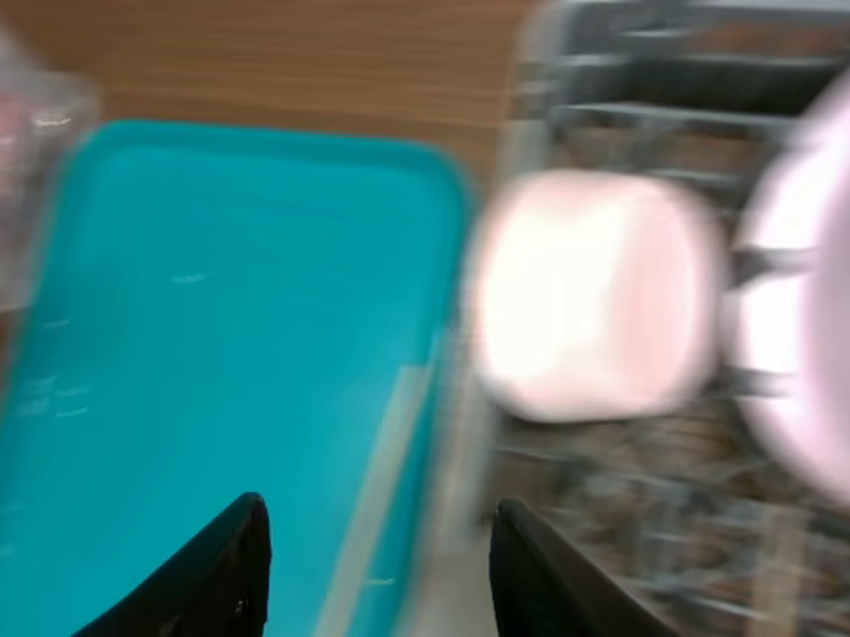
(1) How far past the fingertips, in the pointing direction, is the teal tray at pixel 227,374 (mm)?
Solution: About 248 millimeters
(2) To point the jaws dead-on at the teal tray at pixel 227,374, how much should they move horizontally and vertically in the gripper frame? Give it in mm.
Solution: 98 millimeters left; 116 millimeters down
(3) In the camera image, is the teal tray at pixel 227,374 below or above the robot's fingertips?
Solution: Above
